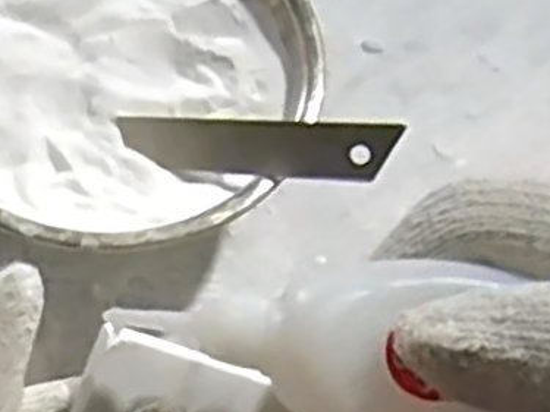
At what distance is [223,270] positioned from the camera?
0.354 meters

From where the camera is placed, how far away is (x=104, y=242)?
290 mm

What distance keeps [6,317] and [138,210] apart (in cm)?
8.5

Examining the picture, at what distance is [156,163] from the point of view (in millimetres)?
325

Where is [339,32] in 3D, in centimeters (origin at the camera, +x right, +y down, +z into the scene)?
(2.5, -7.1, 41.8)

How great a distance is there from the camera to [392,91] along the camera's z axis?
1.335 feet

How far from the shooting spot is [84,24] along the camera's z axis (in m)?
0.337

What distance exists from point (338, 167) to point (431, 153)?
0.099m

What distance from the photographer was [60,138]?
1.047ft

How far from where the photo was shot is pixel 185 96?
1.123ft

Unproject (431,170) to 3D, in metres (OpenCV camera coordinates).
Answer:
(0.056, -0.014, 0.392)

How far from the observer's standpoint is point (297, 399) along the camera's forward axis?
9.05 inches

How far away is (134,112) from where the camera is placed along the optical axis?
33.2cm

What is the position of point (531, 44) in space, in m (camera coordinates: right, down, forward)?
(0.102, -0.068, 0.440)
